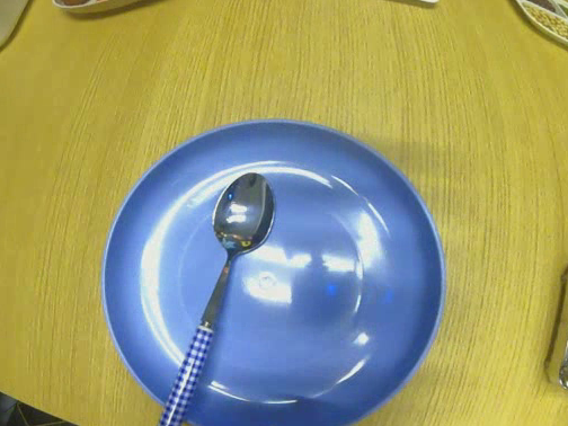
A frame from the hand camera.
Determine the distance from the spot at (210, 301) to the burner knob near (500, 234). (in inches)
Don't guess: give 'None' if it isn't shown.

None

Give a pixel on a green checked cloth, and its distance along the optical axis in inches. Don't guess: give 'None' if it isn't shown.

None

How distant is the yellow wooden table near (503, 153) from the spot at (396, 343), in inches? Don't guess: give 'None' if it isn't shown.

about 6.9 inches

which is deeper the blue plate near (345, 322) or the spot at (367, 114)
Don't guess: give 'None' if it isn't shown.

the spot at (367, 114)

